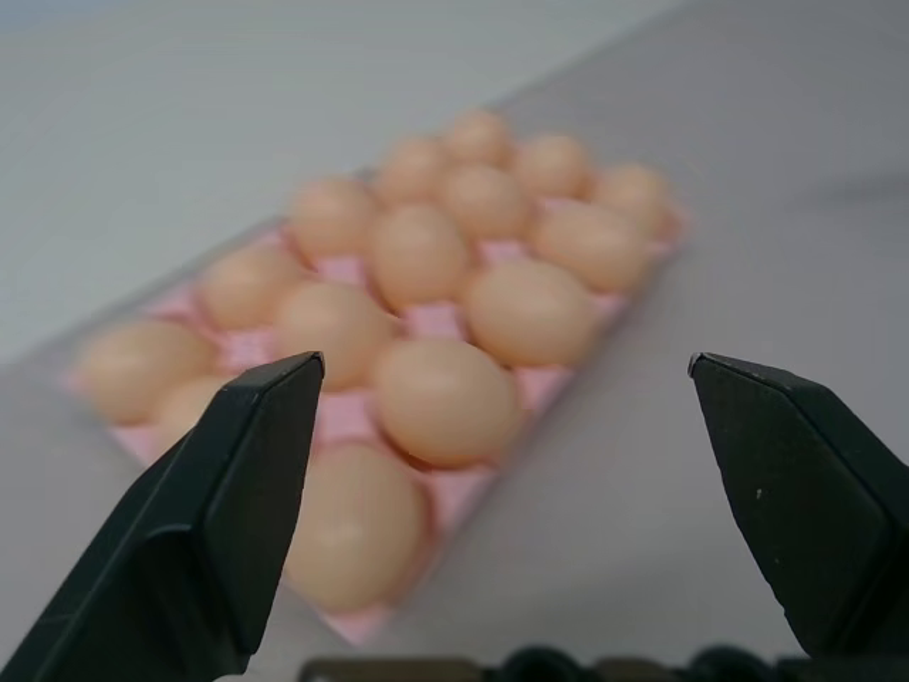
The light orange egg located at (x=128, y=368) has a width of 1.4 in.
